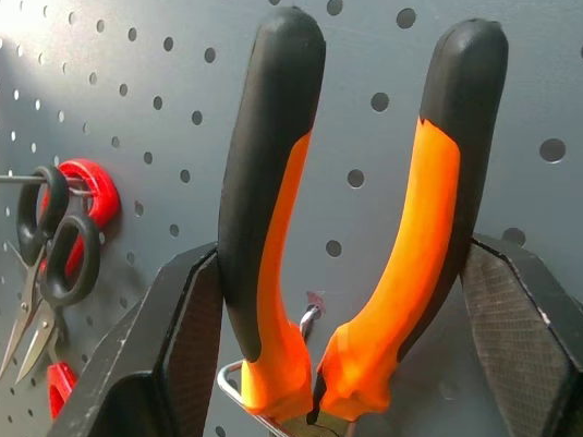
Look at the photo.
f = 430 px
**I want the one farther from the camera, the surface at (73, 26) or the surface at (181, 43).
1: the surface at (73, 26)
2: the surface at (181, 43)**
1: the surface at (73, 26)

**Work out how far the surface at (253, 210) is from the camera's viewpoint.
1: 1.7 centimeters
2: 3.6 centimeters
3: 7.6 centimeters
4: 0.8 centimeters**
3: 7.6 centimeters

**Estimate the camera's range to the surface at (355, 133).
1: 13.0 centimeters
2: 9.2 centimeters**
1: 13.0 centimeters

